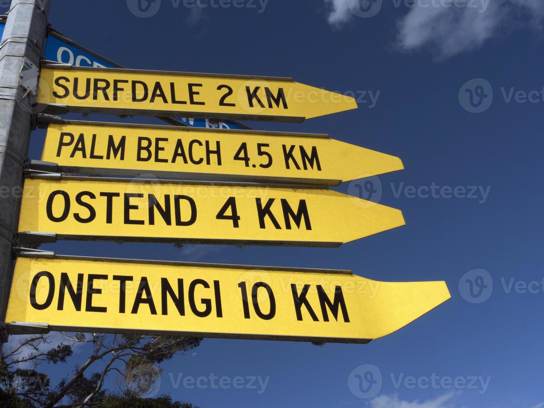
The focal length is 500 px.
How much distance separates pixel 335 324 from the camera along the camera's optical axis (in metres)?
3.51

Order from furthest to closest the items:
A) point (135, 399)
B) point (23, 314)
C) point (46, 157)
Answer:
point (135, 399) > point (46, 157) > point (23, 314)

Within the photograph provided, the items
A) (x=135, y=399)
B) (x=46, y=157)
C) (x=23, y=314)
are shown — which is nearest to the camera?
(x=23, y=314)

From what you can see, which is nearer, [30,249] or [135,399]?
[30,249]

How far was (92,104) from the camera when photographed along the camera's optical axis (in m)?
4.24

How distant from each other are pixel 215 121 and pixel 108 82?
1.37 meters

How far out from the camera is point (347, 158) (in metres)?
4.41

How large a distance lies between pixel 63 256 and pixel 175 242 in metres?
0.77

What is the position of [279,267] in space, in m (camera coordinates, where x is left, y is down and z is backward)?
(-0.06, 0.48, -3.69)

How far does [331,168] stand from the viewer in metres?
4.32

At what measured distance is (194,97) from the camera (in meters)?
4.62

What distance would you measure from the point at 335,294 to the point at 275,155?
1340mm

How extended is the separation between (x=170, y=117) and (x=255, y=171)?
3.56 feet

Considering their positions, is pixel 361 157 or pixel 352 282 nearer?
pixel 352 282

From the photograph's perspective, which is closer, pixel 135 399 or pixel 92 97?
pixel 92 97

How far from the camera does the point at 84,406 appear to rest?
17101 millimetres

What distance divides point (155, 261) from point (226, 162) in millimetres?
1071

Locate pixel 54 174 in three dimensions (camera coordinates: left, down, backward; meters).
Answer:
(1.61, -0.22, -3.72)

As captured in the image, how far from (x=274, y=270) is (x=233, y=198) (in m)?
0.68

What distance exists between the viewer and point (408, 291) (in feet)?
12.0

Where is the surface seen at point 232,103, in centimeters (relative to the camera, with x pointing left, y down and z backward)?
(37, -94, -467)

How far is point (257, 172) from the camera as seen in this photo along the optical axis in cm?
417

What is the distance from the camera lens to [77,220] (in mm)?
3577
